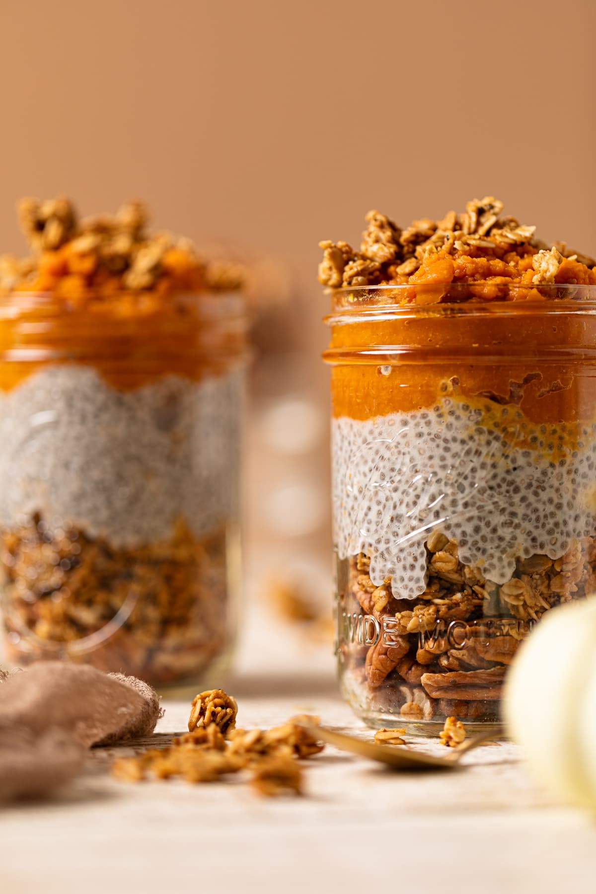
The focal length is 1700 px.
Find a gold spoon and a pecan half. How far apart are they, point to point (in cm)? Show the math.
Gold spoon: pixel (400, 750), depth ≈ 45.6 cm
Pecan half: pixel (465, 684), depth ≈ 49.1 cm
Offset across the image ≈ 2.5 cm
Depth offset = 49.1 - 45.6 = 3.5 cm
Straight-line distance = sqrt(offset across the image^2 + depth offset^2) = sqrt(2.5^2 + 3.5^2) = 4.3 cm
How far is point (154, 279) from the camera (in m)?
0.606
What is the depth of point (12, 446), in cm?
61.0
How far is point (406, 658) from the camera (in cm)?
49.7
